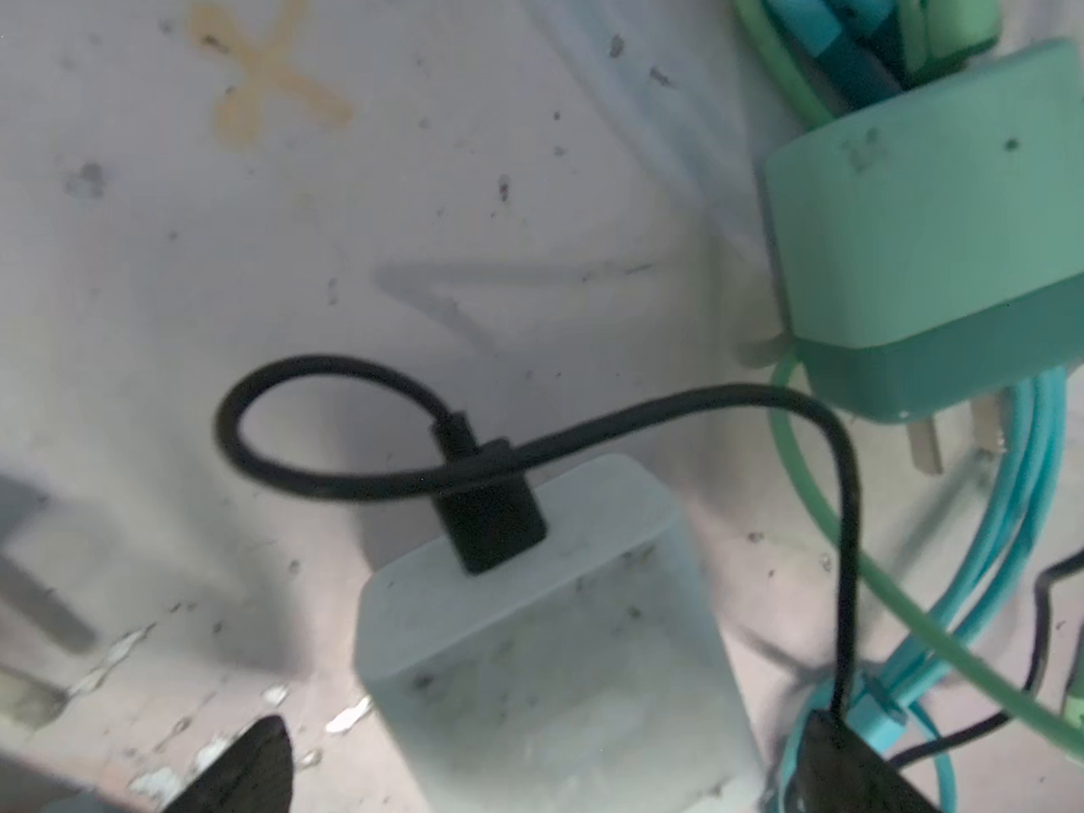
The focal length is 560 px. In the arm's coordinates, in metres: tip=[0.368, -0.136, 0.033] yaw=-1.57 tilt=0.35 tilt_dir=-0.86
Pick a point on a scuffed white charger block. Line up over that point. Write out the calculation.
Scuffed white charger block: pixel (547, 677)
Where the gripper would land: (535, 740)
Gap right in the picture ~ 0.000 m
Gap up in the picture ~ 0.016 m
Picture right, in the arm's axes = (cos(yaw), sin(yaw)) = (cos(-1.57), sin(-1.57)) = (0.001, -1.000)
Picture up, in the arm's axes = (-sin(yaw), cos(yaw)) = (1.000, 0.001)
Move = gap right * picture right + gap up * picture up = 0.000 * (0.001, -1.000) + 0.016 * (1.000, 0.001) = (0.016, 0.000) m
New position = tip + move = (0.368, -0.136) + (0.016, 0.000) = (0.384, -0.136) m
Distance to move = sqrt(0.016**2 + 0.000**2) = 0.016 m
Lined up before moving (within 0.02 m)? 0.016 < 0.02, so yes
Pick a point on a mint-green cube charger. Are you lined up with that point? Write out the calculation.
Mint-green cube charger: pixel (935, 203)
Where the gripper would land: (535, 740)
Gap right in the picture ~ 0.060 m
Gap up in the picture ~ 0.080 m
Picture right, in the arm's axes = (cos(yaw), sin(yaw)) = (cos(-1.57), sin(-1.57)) = (0.001, -1.000)
Picture up, in the arm's axes = (-sin(yaw), cos(yaw)) = (1.000, 0.001)
Move = gap right * picture right + gap up * picture up = 0.060 * (0.001, -1.000) + 0.080 * (1.000, 0.001) = (0.080, -0.060) m
New position = tip + move = (0.368, -0.136) + (0.080, -0.060) = (0.448, -0.196) m
Distance to move = sqrt(0.080**2 + (-0.060)**2) = 0.100 m
Lined up (within 0.02 m)? 0.100 >= 0.02, so no
